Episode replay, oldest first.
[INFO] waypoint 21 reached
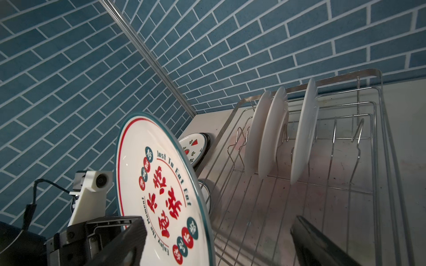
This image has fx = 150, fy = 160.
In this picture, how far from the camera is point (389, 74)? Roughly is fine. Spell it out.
Thirty-seven centimetres
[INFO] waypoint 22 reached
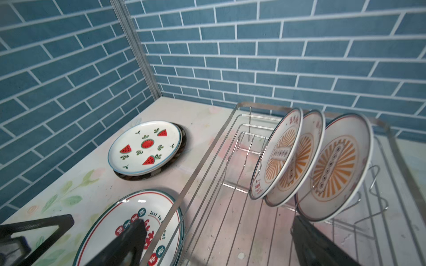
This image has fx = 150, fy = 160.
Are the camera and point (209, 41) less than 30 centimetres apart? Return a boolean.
False
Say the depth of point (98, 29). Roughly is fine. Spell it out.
Fifty-two centimetres
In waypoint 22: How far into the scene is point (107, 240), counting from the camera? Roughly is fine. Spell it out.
Thirty-one centimetres
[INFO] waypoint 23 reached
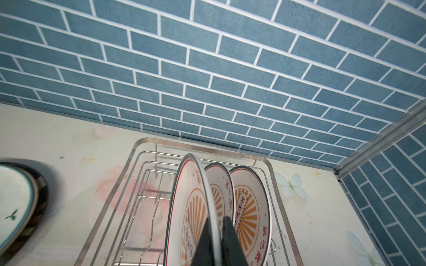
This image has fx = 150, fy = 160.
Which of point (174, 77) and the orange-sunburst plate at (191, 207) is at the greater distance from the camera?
Point (174, 77)
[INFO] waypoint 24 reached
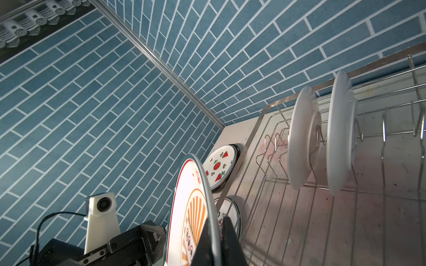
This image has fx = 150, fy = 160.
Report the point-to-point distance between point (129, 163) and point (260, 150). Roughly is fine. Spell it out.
Sixty centimetres
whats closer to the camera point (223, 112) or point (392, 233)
Point (392, 233)
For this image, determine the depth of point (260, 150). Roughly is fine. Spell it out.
Fifty-four centimetres
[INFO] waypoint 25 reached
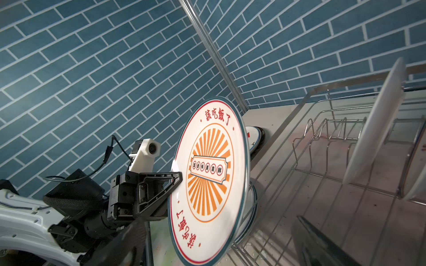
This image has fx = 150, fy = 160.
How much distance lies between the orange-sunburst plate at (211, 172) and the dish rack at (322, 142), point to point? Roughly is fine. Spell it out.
Thirty-six centimetres
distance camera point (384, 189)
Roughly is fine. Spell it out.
Twenty-five centimetres
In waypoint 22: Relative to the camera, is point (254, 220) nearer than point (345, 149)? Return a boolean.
False
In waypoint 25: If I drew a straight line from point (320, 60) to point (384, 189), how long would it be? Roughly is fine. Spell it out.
Thirty-nine centimetres
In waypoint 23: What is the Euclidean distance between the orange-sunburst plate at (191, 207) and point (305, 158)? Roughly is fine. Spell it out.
Fifty-six centimetres
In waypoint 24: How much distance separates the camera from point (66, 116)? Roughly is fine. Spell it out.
Sixty-one centimetres
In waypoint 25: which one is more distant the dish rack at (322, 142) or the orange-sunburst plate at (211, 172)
The dish rack
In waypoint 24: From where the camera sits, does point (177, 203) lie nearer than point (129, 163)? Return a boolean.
True
